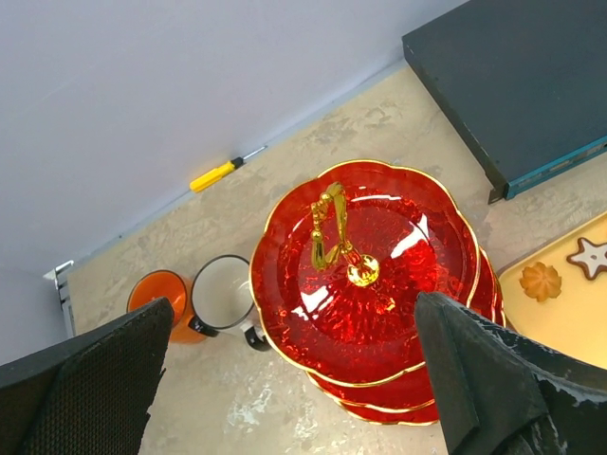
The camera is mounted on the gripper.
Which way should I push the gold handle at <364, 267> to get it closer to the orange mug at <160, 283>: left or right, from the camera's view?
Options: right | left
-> left
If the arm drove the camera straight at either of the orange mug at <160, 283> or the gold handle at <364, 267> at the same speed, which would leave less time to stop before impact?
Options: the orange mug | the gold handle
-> the gold handle
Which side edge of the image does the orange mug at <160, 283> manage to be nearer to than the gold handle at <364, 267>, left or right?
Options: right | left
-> left
